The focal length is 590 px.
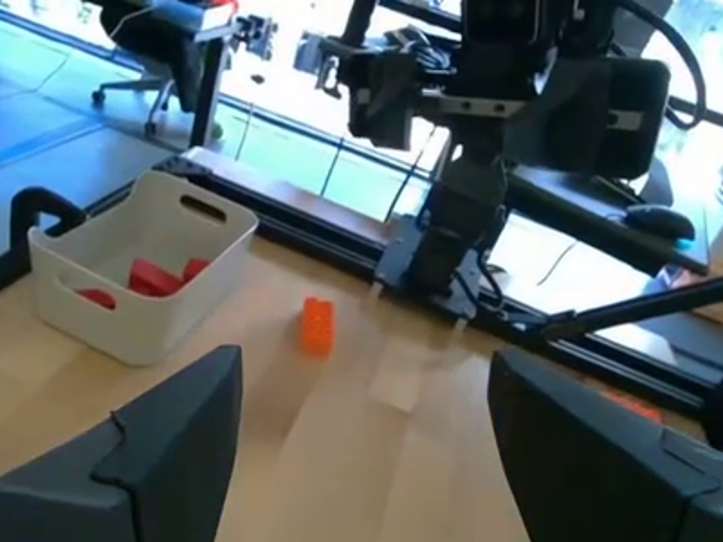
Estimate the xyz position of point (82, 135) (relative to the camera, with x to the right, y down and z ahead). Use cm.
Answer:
(-140.3, -67.8, 280.1)

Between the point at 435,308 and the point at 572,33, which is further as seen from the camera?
the point at 435,308

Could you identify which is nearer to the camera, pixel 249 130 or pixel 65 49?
pixel 249 130

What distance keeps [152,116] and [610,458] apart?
3.434 meters

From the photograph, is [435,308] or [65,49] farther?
[65,49]

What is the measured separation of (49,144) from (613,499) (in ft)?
9.888

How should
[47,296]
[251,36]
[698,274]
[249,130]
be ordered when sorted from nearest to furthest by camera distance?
[47,296], [698,274], [251,36], [249,130]

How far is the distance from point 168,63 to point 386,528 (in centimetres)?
202.9

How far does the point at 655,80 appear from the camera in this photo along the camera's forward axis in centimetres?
32.4

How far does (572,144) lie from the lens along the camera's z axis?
0.337 m

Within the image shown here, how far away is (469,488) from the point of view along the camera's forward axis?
50.4 centimetres

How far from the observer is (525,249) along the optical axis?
101.0 cm

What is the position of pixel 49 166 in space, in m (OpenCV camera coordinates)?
(-1.384, -0.463, 2.461)

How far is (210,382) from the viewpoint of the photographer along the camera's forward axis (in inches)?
3.29

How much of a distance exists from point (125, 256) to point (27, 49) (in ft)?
12.063

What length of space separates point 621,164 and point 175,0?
194.5 centimetres

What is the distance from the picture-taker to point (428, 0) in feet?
9.627

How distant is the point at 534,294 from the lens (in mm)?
806

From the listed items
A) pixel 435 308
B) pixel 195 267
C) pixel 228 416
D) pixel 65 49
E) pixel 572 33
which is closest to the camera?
pixel 228 416

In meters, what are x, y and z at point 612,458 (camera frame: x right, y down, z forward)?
(0.029, 0.022, 0.070)

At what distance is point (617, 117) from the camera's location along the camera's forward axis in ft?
1.112

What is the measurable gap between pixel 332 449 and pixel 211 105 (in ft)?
7.317

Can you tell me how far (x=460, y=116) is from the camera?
37.9 cm
